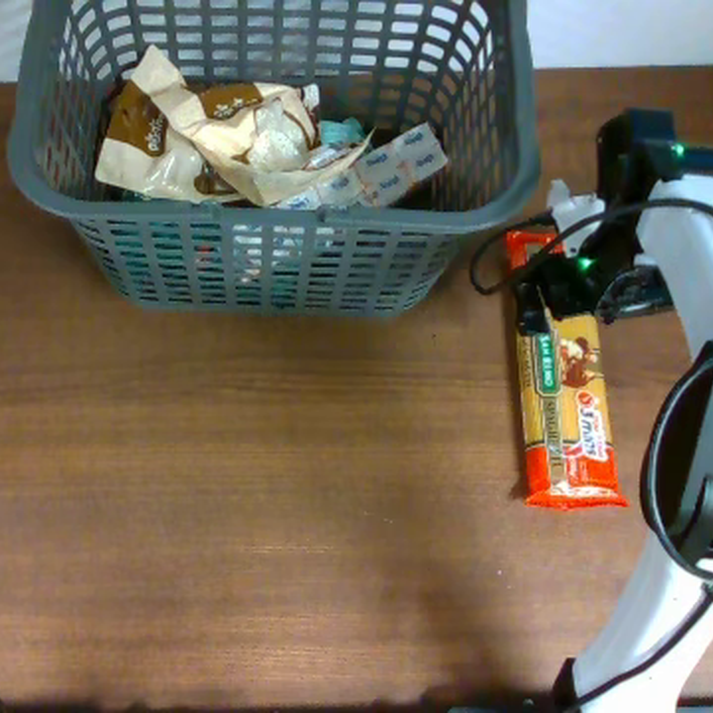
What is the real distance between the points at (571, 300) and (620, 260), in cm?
8.0
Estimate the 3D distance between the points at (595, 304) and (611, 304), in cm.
1.4
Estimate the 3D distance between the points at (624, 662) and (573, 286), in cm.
33.9
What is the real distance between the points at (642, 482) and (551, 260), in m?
0.31
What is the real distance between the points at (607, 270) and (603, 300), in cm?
4.6
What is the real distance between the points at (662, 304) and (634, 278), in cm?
8.4
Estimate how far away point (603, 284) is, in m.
0.78
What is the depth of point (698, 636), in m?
0.60
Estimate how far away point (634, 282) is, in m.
0.78
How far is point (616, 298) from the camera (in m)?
0.80
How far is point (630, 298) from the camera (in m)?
0.82
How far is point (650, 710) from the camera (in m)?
0.65
